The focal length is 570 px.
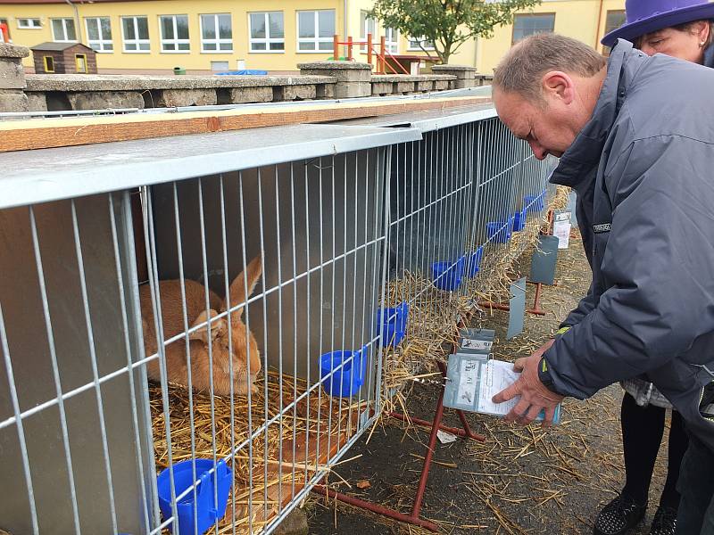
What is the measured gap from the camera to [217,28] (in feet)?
87.0

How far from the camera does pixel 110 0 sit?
27359 mm

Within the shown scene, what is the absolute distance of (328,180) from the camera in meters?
2.16

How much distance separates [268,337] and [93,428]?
1372 mm

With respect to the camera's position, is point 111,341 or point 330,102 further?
point 330,102

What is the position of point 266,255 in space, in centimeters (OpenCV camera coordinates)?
(-39, -5, 249)

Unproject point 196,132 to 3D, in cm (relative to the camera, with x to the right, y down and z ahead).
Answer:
(-59, -50, 212)

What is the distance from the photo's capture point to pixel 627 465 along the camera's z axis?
2.95 meters

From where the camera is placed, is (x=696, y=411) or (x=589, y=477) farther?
(x=589, y=477)

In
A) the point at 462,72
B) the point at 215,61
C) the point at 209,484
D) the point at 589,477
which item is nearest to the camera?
the point at 209,484

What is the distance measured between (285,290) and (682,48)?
226 cm

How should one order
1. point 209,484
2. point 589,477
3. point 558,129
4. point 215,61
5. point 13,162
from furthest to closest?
point 215,61, point 589,477, point 558,129, point 209,484, point 13,162

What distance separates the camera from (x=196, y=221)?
2.79 metres

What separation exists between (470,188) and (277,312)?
160 cm

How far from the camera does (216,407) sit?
2.54m

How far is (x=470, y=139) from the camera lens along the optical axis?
137 inches

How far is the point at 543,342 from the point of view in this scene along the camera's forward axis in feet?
16.9

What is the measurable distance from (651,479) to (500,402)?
1.54 meters

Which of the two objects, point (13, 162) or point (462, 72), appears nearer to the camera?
point (13, 162)

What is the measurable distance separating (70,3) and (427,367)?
3158 cm

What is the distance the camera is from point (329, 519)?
311 centimetres

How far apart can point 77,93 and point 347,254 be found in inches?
131

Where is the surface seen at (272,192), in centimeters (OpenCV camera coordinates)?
(-35, -31, 239)
